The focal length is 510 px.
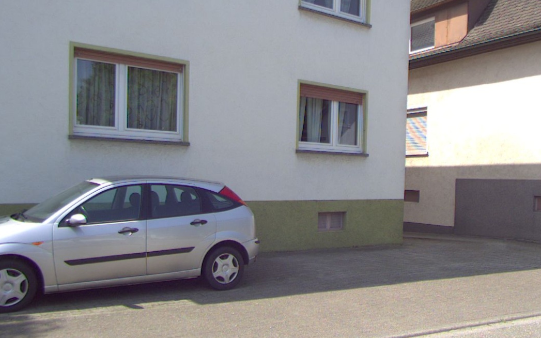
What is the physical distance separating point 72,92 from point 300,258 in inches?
182

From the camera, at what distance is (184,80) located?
8891 millimetres

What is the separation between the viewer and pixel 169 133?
352 inches

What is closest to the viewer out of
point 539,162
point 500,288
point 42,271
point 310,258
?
point 42,271

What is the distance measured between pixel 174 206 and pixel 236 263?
1462 millimetres

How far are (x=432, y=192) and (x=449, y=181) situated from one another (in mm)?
735

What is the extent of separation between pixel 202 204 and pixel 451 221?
10648 millimetres

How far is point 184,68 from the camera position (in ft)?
29.1

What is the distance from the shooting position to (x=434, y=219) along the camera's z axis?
1591cm

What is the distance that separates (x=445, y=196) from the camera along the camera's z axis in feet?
51.2

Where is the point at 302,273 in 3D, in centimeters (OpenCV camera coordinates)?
(48, 153, 766)

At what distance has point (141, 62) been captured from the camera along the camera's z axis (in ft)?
28.0

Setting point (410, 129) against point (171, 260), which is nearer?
point (171, 260)

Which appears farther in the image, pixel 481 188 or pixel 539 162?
pixel 481 188

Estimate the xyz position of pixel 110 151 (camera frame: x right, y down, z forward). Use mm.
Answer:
(-2549, -272, 8195)

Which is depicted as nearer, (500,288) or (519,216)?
(500,288)

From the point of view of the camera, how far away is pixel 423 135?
16356 millimetres

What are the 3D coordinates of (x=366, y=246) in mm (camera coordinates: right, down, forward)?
(2046, 1594, 10736)

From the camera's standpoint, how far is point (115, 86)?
8.39 metres

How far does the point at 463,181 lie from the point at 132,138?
34.3 ft

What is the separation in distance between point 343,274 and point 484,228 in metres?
8.33

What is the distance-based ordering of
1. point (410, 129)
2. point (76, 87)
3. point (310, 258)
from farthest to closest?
point (410, 129)
point (310, 258)
point (76, 87)

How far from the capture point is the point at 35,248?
5.65 m
